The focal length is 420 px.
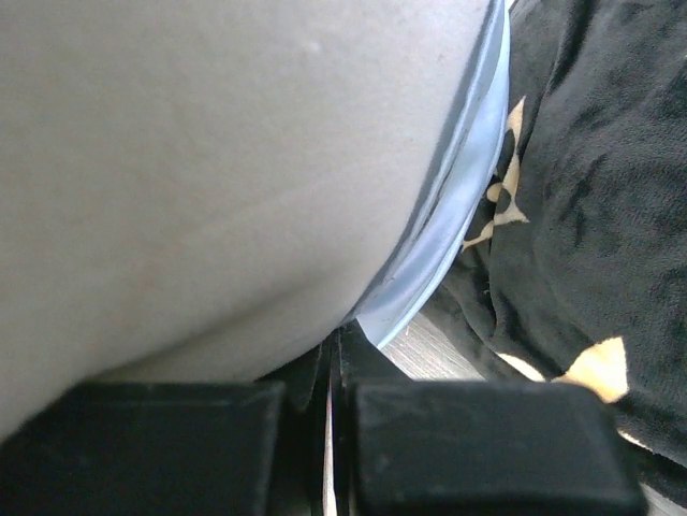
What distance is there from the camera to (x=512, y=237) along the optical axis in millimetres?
329

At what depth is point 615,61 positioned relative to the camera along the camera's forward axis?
0.810ft

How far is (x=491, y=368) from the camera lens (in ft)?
1.131

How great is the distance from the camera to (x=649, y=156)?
0.213 metres

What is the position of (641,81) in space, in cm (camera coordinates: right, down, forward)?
(16.9, -10.1, 23.2)

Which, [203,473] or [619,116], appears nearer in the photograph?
[203,473]

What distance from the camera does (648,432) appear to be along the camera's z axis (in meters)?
0.232

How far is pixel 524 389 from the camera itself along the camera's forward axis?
3.4 centimetres

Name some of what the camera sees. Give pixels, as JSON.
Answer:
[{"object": "pillow", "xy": [216, 161]}]

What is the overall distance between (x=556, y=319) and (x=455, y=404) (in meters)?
0.292

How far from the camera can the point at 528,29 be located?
0.337 m

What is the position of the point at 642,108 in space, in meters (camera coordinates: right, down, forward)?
(0.163, -0.083, 0.224)

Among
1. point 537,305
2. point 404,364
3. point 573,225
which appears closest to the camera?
point 573,225

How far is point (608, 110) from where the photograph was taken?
244 mm

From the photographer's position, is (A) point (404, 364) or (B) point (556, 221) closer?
(B) point (556, 221)

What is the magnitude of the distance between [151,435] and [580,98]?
31.0 centimetres

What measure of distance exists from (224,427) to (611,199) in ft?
0.856

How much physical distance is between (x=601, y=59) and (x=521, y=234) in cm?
12.3
